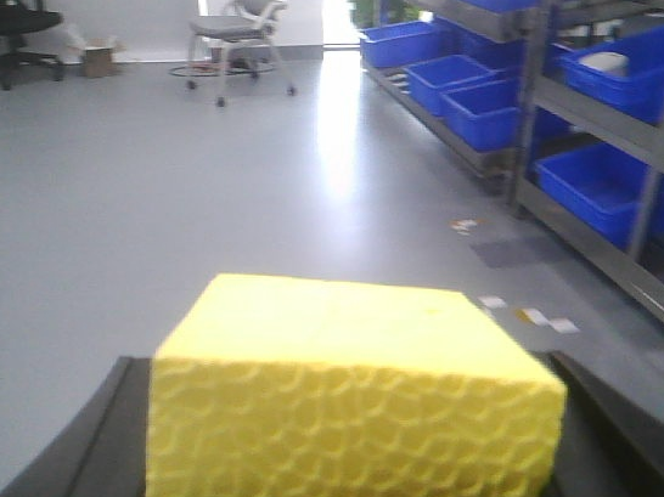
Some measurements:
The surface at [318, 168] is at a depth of 9.1 ft.
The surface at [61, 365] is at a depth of 5.4 ft.
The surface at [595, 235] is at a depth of 6.2 ft.
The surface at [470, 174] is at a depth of 8.9 ft.
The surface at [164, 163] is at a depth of 9.3 ft.
